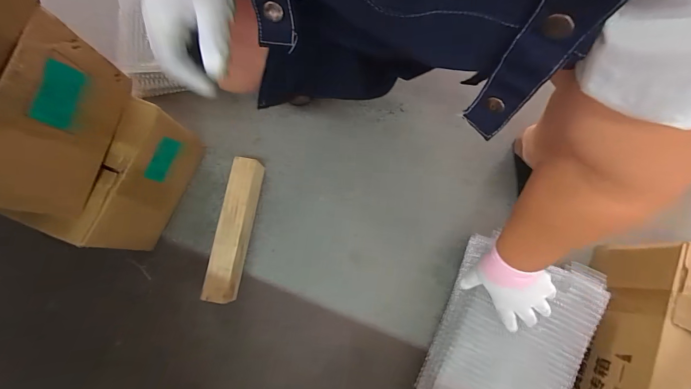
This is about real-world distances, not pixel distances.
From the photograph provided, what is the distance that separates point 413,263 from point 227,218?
390mm

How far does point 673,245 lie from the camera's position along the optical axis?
0.499m

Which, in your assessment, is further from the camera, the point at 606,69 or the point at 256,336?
the point at 256,336

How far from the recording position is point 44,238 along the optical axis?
69.9 cm

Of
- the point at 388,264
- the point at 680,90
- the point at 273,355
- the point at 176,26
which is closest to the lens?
the point at 680,90

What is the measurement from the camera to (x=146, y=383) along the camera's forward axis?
0.592 metres

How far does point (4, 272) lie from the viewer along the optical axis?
0.653 meters

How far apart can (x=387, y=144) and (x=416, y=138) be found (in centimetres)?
6.7

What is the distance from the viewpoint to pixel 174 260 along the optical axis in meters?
0.667

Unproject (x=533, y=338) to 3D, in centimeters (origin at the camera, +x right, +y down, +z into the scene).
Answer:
(30.0, 23.0, 51.4)

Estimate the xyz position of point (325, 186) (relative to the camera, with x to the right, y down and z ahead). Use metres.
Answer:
(-0.045, -0.017, 0.727)

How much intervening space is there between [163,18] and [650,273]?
28.87 inches

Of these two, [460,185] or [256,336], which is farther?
[460,185]

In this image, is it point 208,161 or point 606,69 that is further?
point 208,161

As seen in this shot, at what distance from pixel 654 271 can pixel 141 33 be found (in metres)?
1.073

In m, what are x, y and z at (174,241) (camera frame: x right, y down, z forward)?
(-0.353, 0.097, 0.663)

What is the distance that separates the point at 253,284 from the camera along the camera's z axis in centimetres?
66.1

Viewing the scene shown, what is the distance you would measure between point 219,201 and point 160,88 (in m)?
0.319

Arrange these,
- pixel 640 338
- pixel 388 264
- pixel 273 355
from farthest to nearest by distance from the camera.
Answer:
pixel 388 264 → pixel 273 355 → pixel 640 338

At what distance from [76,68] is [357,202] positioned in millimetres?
529

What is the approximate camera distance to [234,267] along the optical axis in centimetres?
60.8

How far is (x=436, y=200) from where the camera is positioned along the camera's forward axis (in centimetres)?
71.6

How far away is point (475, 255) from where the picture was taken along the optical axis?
58.9 centimetres
